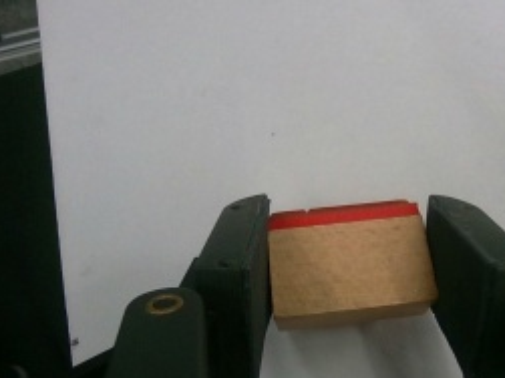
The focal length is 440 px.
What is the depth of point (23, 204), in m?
0.229
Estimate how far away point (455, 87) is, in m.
0.143
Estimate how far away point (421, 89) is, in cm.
14.3
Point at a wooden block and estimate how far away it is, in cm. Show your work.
Pixel: (351, 270)
Endpoints: (345, 207), (357, 321)
Size in the image = sqrt((357 - 345)**2 + (321 - 207)**2) = 115 px
Physical size ~ 2.6 cm
Depth = focal length * physical size / size in the image = 440 * 2.6 / 115 = 9.9 cm
